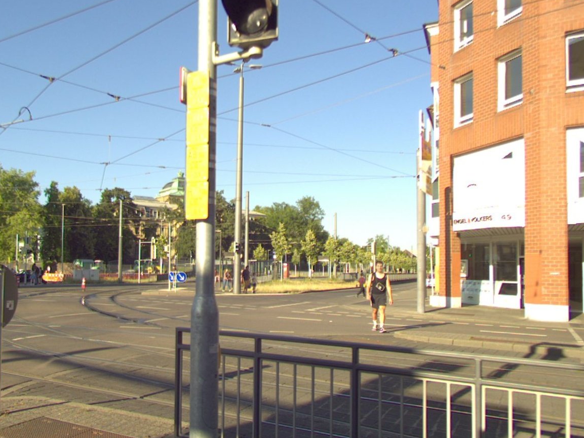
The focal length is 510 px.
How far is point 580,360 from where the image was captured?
30.3 ft

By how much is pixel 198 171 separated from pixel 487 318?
18506 mm

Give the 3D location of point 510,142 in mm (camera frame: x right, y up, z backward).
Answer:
(8134, 2802, -21147)

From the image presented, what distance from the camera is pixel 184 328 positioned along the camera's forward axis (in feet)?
40.5

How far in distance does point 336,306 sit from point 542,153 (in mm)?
11018

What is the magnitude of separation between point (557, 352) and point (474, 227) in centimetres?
1215

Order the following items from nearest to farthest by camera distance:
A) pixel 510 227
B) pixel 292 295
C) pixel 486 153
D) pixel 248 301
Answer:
1. pixel 510 227
2. pixel 486 153
3. pixel 248 301
4. pixel 292 295

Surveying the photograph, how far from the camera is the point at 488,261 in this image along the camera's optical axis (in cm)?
2846

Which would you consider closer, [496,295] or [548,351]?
[548,351]

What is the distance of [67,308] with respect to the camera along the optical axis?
17609 millimetres

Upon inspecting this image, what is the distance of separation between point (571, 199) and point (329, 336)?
471 inches

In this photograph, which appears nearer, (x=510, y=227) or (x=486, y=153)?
(x=510, y=227)

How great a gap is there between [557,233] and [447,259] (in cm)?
2504

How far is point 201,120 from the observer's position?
8.99ft

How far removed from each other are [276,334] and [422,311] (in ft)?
33.6

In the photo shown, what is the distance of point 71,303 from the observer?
20.5 meters

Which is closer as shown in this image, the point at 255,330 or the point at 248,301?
the point at 255,330

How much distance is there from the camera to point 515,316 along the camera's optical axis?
67.7 feet

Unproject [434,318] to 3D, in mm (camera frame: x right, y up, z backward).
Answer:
(5062, -3550, -19308)

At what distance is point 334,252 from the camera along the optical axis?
71582 millimetres

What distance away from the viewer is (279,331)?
41.0ft

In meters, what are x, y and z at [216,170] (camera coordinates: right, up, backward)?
(-0.41, 0.25, -2.70)

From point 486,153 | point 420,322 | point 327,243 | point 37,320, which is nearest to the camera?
point 37,320
